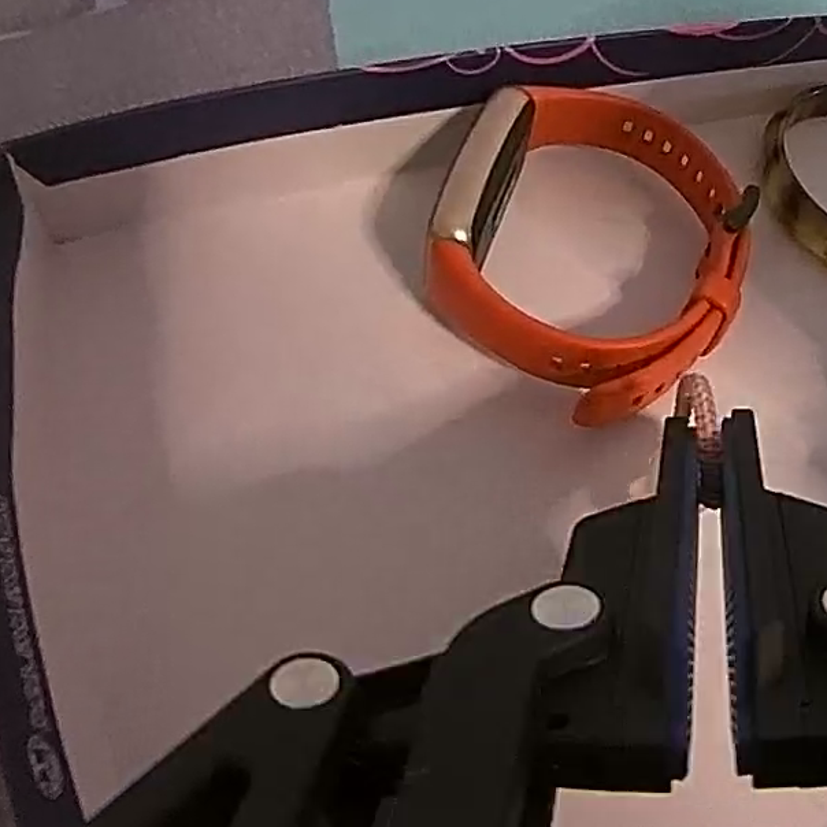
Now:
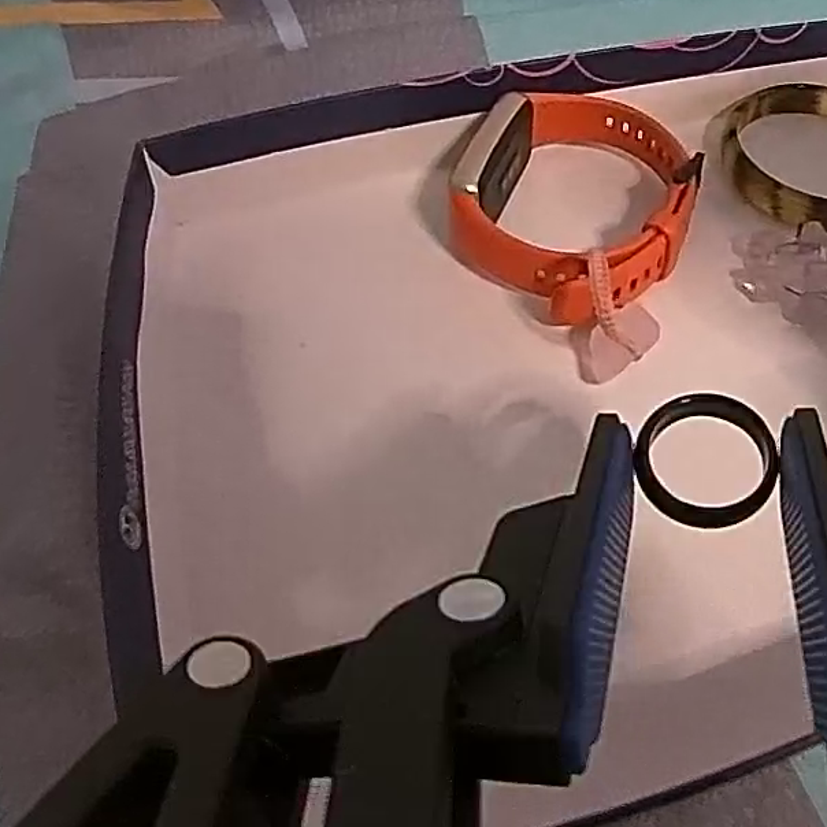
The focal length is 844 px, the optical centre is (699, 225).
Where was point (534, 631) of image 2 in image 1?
on the gripper
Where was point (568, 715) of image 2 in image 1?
on the gripper
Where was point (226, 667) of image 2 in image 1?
on the gripper
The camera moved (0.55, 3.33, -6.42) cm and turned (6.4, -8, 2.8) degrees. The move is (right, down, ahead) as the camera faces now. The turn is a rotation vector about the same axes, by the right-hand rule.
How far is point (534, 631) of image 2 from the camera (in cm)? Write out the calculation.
In image 1: it moves with the camera, so can't triangulate
Depth by eye: about 7.7 cm
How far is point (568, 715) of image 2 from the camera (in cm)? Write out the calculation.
In image 1: it moves with the camera, so can't triangulate
Depth by eye: about 6.8 cm
